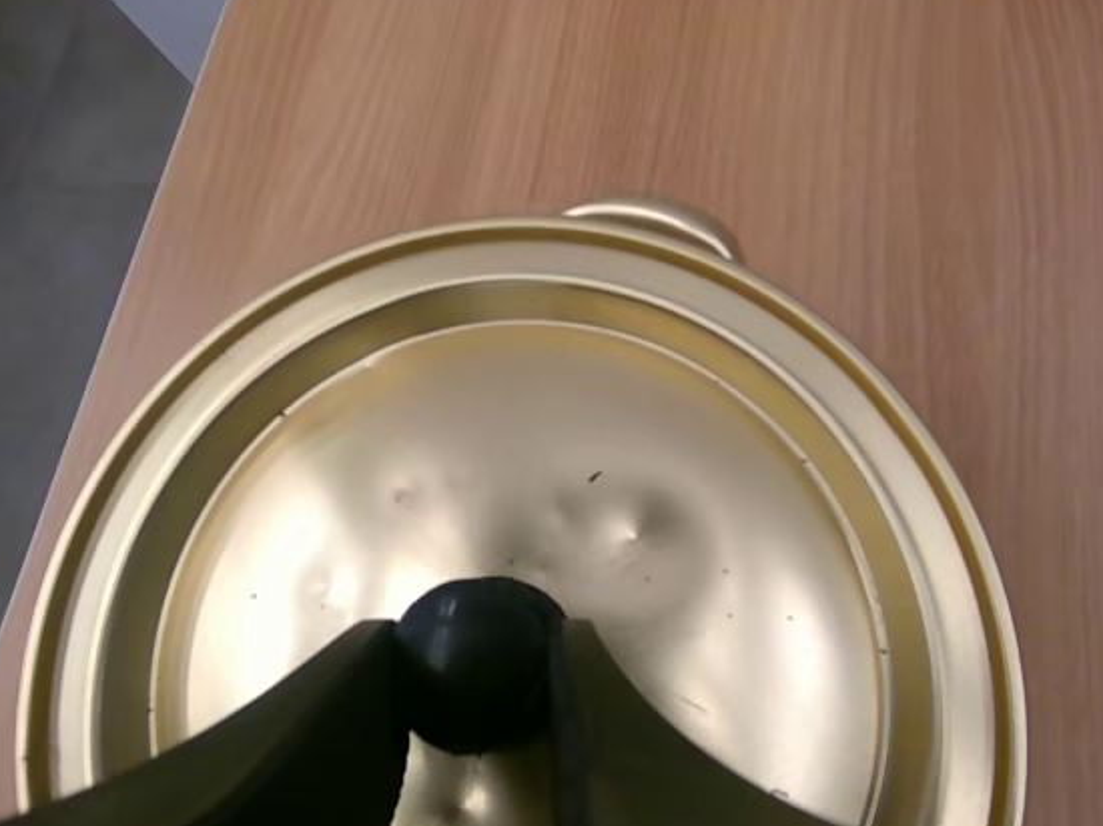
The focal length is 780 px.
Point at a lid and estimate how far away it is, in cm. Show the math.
Position in the image: (574, 405)
Edge pixels: (97, 470), (1003, 595)
Span in pixels = √((1003 - 97)² + (595 - 470)²) = 915 px
Physical span ≈ 16.3 cm
Distance from the camera = focal length · physical span / span in pixels = 780 · 16.3 / 915 = 13.9 cm
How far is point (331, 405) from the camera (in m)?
0.157
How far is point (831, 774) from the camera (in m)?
0.131
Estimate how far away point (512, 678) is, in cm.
11.5
